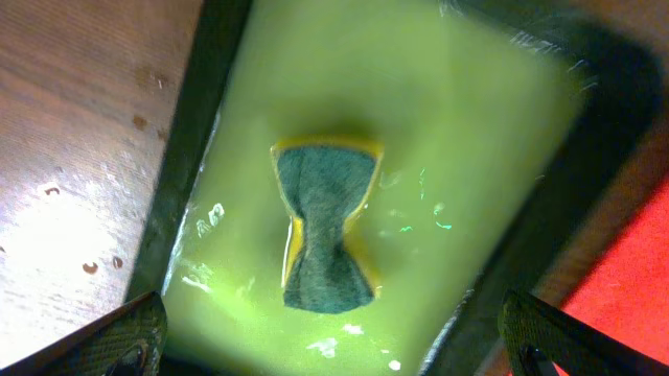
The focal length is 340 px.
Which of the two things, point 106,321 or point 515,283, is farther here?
point 515,283

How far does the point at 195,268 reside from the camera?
205 millimetres

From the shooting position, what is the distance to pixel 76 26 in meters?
0.173

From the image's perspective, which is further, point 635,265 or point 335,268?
point 635,265

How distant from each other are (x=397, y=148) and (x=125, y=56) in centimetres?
15.1

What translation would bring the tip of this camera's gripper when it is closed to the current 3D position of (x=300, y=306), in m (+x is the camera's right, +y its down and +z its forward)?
(-0.019, 0.030, 0.089)

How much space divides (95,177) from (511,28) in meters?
0.237

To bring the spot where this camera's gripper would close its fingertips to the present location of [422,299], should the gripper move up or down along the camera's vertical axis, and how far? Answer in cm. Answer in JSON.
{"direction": "down", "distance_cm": 3.4}

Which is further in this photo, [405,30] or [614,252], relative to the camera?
[614,252]

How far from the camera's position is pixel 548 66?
169 millimetres

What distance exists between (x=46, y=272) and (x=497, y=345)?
0.271m

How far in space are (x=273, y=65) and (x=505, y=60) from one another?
0.117 meters

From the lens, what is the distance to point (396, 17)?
0.541ft

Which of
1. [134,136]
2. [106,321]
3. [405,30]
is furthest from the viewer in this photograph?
[134,136]

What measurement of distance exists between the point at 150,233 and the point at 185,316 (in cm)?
7.8

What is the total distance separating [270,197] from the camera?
19.2 cm

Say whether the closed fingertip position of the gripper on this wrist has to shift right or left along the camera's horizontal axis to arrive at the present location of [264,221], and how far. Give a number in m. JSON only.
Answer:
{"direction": "left", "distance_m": 0.040}

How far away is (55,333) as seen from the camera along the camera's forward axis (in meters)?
0.227

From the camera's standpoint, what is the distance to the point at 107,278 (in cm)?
21.4

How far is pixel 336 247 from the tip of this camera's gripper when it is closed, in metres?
0.080

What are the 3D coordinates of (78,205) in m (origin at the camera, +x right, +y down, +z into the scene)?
(-0.154, 0.010, 0.200)

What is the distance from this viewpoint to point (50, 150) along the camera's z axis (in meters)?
0.191

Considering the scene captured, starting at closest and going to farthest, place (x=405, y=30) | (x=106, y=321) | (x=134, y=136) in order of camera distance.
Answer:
(x=106, y=321) < (x=405, y=30) < (x=134, y=136)

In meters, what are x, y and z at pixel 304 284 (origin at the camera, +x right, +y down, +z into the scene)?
(-0.017, 0.051, 0.179)

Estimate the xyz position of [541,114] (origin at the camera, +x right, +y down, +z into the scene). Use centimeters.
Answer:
(10.7, -3.9, 17.6)

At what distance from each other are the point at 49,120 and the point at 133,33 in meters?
0.070

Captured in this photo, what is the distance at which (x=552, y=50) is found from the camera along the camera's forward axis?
0.541 ft
